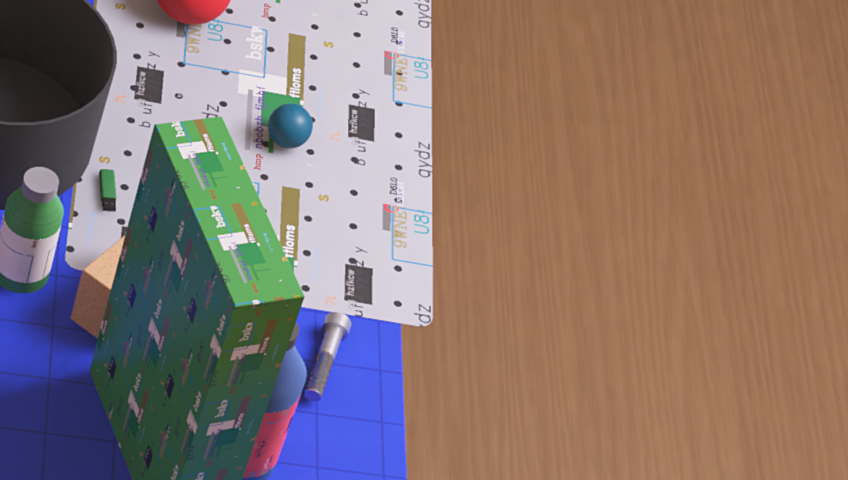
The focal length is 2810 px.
- Please tell me the depth of the plug at pixel x=107, y=189 as seen from the camera. Round it. Tell me briefly.
- Approximately 256 centimeters.
- How far is the bolt at pixel x=327, y=353 from the box at pixel x=194, y=311? Round it. Tell me briefly.
- About 32 centimeters apart.
- How far back from the lens is the box at pixel x=194, y=311? Round it. Answer in a sentence.
- The camera is 218 centimeters from the box at pixel x=194, y=311.
- From this vantage point, how far off is the ball at pixel x=290, y=125? Round it. Tell me briefly.
- Maybe 263 centimeters.
- From the point at x=103, y=253, how far is the plug at pixel x=107, y=189? Round it. Answer in a sentence.
- I'd say 14 centimeters.
- Could you figure out which of the point at x=639, y=170 and the bolt at pixel x=327, y=353 is farther away? Tell me briefly.
- Probably the point at x=639, y=170.
- What depth does the camera see the point at x=103, y=253 at? Round it. Answer in a sentence.
- It's roughly 243 centimeters from the lens.
- Could you estimate how far the point at x=212, y=98 is from the camera? Round it. Answer in a sentence.
- The camera is 268 centimeters from the point at x=212, y=98.
